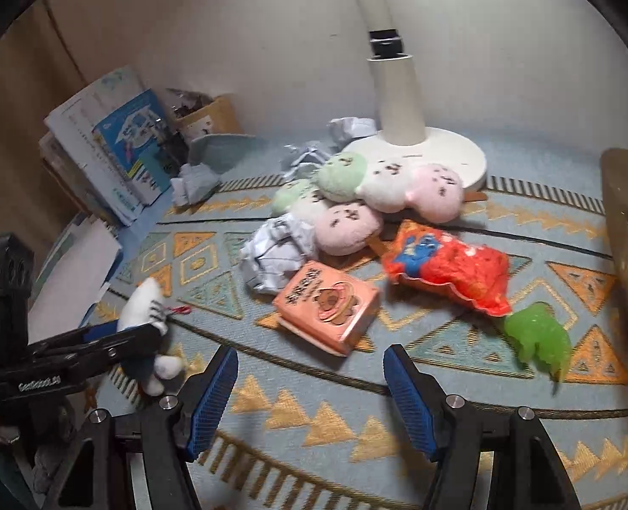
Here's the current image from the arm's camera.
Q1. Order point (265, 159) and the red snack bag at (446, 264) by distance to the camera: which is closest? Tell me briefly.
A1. The red snack bag at (446, 264) is nearer.

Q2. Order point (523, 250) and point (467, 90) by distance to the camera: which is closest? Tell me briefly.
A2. Point (523, 250) is nearer.

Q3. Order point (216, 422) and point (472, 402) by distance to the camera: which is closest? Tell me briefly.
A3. Point (216, 422) is nearer.

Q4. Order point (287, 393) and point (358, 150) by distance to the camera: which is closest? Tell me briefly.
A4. Point (287, 393) is nearer.

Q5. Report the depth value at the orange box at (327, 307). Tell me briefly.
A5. Roughly 6.0 inches from the viewpoint.

